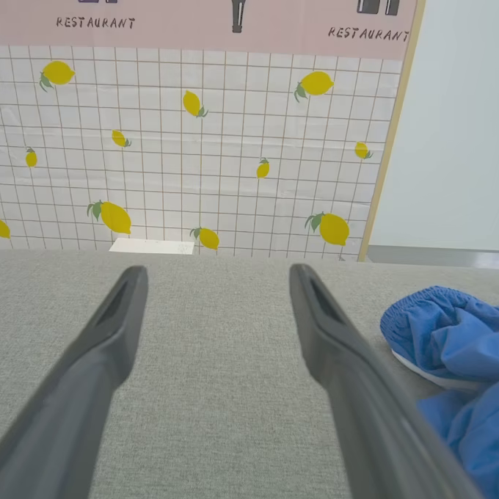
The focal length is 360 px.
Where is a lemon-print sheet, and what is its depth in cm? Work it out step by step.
Pixel: (75, 147)
Edges: (131, 236), (135, 48)
Size in the image = √((135 - 131)² + (236 - 48)²) = 188 px
Physical size ≈ 45.4 cm
Distance = focal length × physical size / size in the image = 360 × 45.4 / 188 = 86.9 cm
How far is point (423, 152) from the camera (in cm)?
98.4
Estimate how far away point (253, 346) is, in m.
0.295
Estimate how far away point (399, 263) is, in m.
1.151
